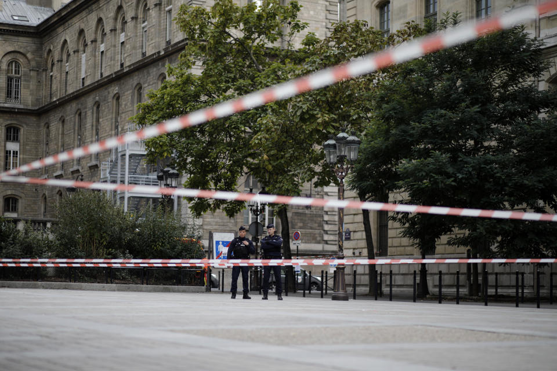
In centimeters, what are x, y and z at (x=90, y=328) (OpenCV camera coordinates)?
(-199, 152, 920)

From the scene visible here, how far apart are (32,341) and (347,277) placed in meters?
29.1

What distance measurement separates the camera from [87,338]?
8.16m

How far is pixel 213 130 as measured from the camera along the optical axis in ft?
106

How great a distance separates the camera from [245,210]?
50000 mm

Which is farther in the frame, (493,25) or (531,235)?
(531,235)

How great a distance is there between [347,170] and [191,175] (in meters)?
11.2

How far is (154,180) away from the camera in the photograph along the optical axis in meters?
49.8

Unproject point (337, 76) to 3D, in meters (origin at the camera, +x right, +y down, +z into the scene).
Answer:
(0.54, -0.98, 7.84)

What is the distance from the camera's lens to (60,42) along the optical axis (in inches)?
2842

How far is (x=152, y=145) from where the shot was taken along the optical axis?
32562 millimetres

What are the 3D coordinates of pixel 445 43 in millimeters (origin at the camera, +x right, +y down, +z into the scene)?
(1354, -1153, 7051)

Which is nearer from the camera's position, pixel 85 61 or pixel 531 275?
pixel 531 275

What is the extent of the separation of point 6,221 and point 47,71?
157 feet

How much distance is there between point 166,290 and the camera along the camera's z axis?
27703 millimetres

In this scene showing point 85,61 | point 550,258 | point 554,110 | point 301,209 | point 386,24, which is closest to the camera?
point 550,258

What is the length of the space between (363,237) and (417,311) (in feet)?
66.9

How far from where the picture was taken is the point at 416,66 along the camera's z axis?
2578cm

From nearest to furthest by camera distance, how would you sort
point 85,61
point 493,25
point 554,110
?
point 493,25 < point 554,110 < point 85,61

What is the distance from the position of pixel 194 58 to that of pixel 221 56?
1.13 metres

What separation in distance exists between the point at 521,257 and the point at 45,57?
60.7 meters

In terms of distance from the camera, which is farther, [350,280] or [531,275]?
[350,280]

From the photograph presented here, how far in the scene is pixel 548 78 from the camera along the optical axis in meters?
27.0
